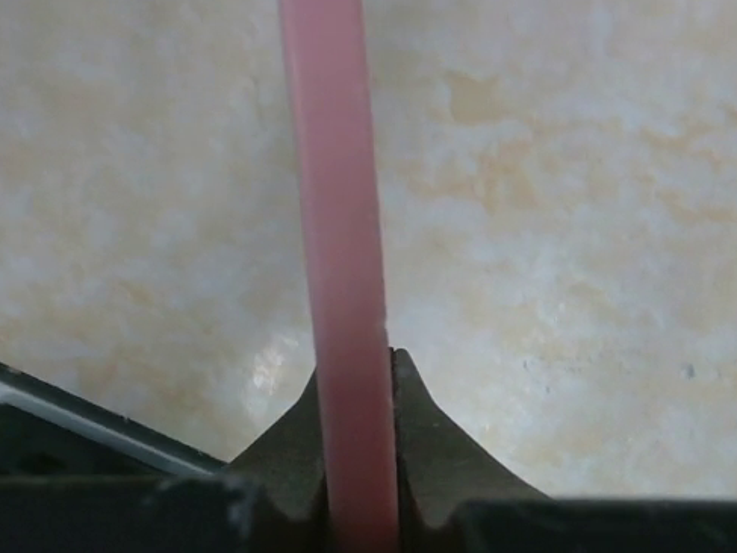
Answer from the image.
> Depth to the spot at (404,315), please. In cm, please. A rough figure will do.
36 centimeters
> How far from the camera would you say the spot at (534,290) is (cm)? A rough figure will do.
37 centimeters
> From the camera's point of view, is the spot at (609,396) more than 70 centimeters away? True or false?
false
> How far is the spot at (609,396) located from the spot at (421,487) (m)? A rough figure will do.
0.34 meters
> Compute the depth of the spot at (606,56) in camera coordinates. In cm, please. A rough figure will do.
35 centimeters
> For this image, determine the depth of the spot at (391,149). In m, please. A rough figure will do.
0.35 meters
